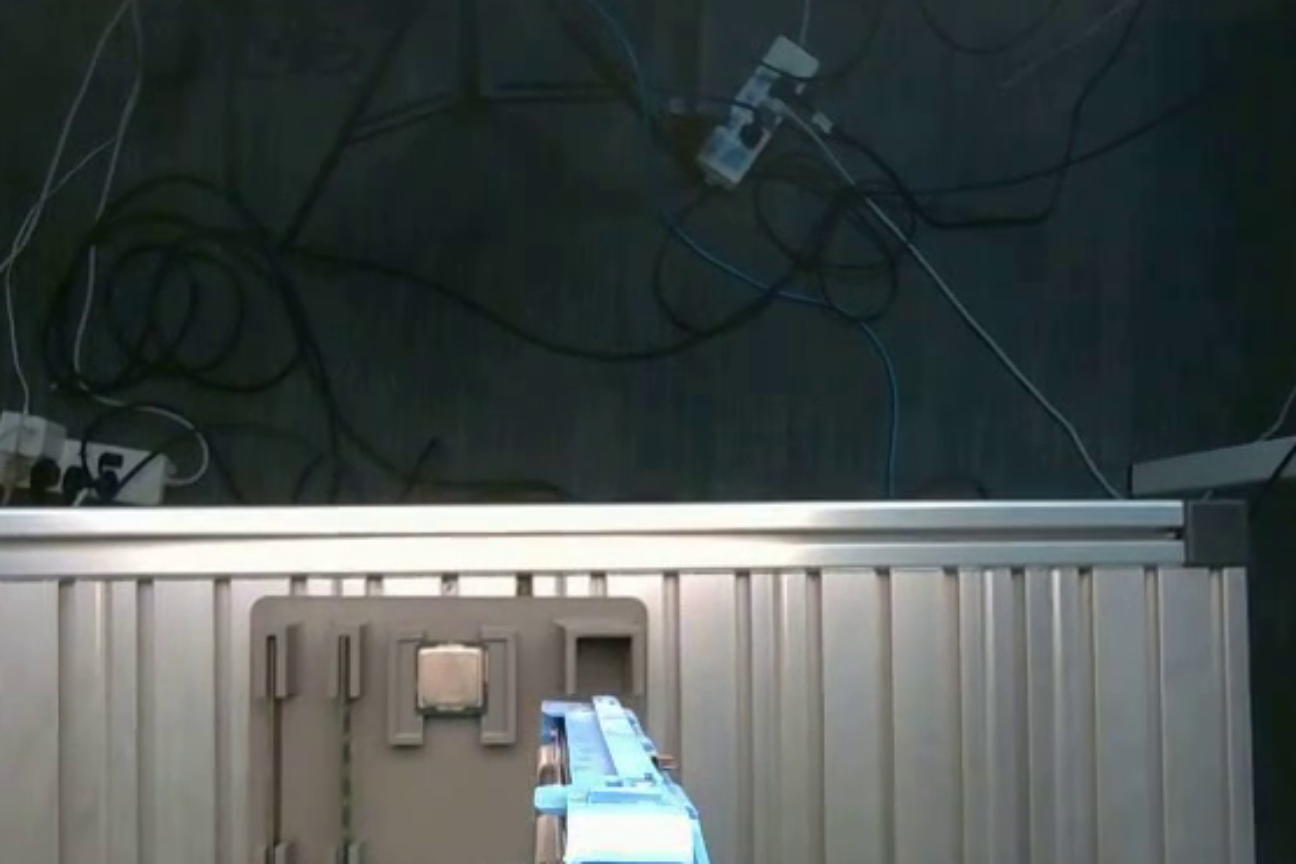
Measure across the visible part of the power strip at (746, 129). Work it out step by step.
Physical size: about 24.5 cm
Edges: (710, 182), (801, 49)
Size in the image = sqrt((801 - 710)^2 + (182 - 49)^2) = 161 px
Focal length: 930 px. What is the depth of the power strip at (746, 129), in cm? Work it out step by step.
Depth = focal length * physical size / size in the image = 930 * 24.5 / 161 = 141.5 cm
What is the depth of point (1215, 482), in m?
1.250
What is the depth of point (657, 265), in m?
1.346
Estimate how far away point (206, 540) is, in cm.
48.4
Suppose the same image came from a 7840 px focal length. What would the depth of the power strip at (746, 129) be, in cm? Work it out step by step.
Depth = focal length * physical size / size in the image = 7840 * 24.5 / 161 = 1193.0 cm
